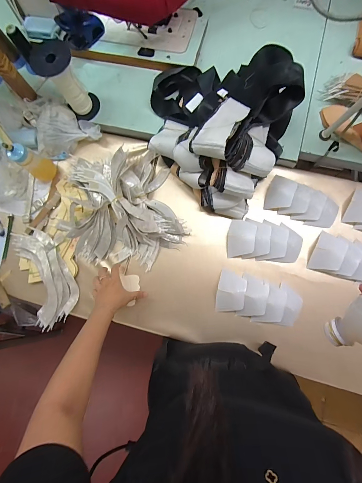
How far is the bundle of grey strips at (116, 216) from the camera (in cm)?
64.7
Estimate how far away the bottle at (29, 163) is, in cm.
64.6
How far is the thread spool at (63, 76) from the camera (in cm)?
62.4
